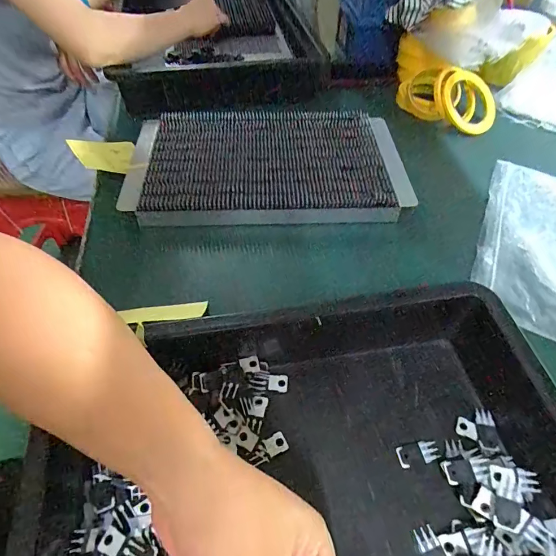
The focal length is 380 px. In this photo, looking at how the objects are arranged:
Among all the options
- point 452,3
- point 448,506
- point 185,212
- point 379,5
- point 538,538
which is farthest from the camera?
point 379,5

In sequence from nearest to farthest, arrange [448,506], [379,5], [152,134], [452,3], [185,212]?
[448,506]
[185,212]
[152,134]
[452,3]
[379,5]

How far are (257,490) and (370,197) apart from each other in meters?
0.38

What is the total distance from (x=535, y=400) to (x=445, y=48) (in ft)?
2.16

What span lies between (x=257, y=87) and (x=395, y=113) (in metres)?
0.28

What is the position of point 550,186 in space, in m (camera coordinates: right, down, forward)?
(0.401, -0.135, 0.566)

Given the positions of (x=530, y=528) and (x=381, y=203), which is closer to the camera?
(x=530, y=528)

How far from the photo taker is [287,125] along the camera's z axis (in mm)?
614

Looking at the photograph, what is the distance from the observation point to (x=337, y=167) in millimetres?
540

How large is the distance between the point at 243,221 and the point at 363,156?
0.21 meters

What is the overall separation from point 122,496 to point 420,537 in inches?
8.76

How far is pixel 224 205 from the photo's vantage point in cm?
47.8

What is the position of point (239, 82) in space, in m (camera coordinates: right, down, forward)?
(-0.071, -0.364, 0.714)

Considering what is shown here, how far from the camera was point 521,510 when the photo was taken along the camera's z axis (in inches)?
10.55

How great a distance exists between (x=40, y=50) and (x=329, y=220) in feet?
2.15

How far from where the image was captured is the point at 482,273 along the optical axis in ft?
1.46

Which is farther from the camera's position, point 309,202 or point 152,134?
point 152,134

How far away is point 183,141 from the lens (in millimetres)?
562

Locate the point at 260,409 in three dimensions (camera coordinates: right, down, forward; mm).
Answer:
(-15, 113, 331)

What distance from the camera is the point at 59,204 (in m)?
0.93

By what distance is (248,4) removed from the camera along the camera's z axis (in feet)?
3.42

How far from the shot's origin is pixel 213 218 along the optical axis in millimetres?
482
